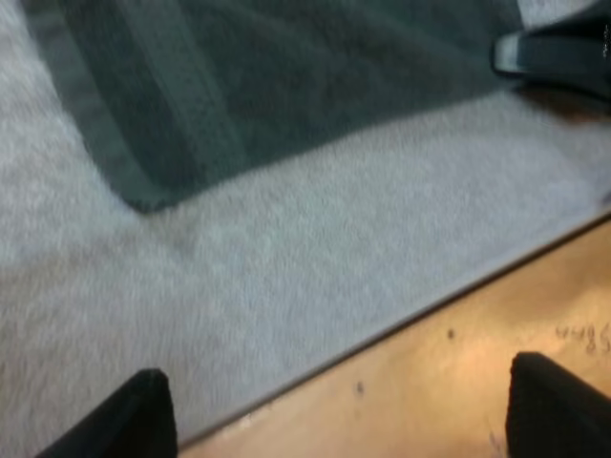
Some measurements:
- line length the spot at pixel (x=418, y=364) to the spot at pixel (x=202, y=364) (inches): 5
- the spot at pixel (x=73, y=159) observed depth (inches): 11
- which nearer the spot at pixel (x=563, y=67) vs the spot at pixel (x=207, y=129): spot at pixel (x=207, y=129)
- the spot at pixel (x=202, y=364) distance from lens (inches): 12
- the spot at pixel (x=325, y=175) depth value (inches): 13
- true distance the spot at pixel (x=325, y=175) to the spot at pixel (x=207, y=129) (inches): 3
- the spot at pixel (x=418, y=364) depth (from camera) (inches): 14
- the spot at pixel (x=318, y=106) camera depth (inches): 13
